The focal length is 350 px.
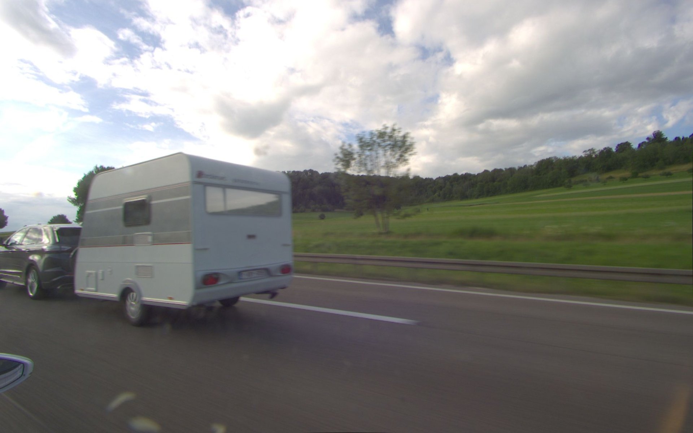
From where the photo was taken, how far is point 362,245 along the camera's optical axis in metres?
19.9

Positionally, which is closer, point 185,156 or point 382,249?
point 185,156

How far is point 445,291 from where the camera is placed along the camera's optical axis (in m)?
9.28

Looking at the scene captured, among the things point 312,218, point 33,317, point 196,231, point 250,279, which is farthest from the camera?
point 33,317

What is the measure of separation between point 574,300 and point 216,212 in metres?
8.01

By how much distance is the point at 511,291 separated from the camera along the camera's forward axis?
30.8ft

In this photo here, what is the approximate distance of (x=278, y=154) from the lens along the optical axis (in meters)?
4.90

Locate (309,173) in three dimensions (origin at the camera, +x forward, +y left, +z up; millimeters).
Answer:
(5366, 571, 724)

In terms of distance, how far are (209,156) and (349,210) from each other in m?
26.1

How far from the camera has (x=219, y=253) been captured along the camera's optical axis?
4.44 meters

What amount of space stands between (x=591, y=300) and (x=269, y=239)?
7.58 metres

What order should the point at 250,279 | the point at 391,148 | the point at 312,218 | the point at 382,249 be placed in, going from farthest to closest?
the point at 391,148 → the point at 382,249 → the point at 312,218 → the point at 250,279

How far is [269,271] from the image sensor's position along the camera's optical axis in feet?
14.6

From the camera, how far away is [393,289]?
30.8ft

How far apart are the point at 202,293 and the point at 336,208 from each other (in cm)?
243

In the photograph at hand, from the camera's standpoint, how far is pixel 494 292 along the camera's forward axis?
9230mm

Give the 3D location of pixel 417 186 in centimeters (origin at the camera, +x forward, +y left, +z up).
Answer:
(3051, -609, 304)

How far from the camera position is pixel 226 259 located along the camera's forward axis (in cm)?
437

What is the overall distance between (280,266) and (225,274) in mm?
687

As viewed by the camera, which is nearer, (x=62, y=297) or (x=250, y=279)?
(x=250, y=279)

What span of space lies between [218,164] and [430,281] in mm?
7925

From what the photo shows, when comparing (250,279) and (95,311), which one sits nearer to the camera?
(250,279)

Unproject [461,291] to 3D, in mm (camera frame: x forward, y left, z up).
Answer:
(9189, -2970, -1706)
